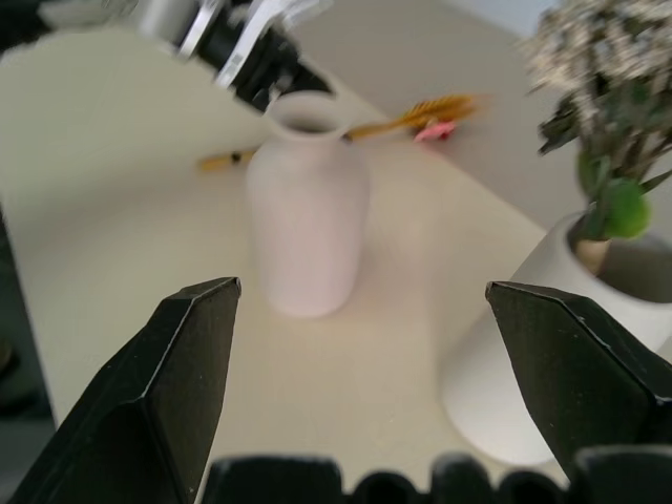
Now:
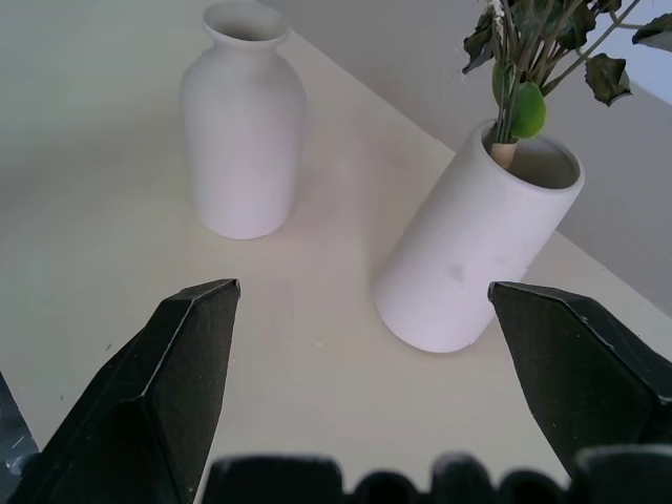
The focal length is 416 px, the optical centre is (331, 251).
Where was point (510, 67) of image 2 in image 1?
[599, 162]
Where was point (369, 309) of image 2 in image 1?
[435, 403]
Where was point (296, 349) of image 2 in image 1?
[353, 447]
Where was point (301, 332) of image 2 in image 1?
[359, 427]
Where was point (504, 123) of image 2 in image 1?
[594, 218]
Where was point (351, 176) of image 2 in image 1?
[419, 250]
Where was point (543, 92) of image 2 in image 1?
[643, 189]
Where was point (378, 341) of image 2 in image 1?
[445, 444]
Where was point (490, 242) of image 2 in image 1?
hidden
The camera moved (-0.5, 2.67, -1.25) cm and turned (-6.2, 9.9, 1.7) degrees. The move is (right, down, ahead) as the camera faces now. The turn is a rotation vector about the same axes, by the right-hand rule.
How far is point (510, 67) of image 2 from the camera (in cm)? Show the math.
Same point in image 1: (599, 162)
Lens distortion: small
Corrected for the turn = (599, 162) rotated by (6.2, -9.9, -1.7) degrees = (509, 117)
Shift in y = 117 - 67 = 50 px
Pixels from centre = 117 - 251 = -134 px
Depth = (focal length * move down - pixels from centre * move ahead) / shift = (416 * 2.67 - (-134) * (-1.25)) / 50 = (1110.72 - 167.5) / 50 = 943.22 / 50 = 18.9 cm
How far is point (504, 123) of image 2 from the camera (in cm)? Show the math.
Same point in image 1: (594, 218)
Lens distortion: small
Corrected for the turn = (594, 218) rotated by (6.2, -9.9, -1.7) degrees = (504, 171)
Shift in y = 171 - 123 = 48 px
Pixels from centre = 171 - 251 = -80 px
Depth = (focal length * move down - pixels from centre * move ahead) / shift = (416 * 2.67 - (-80) * (-1.25)) / 48 = (1110.72 - 100) / 48 = 1010.72 / 48 = 21.1 cm
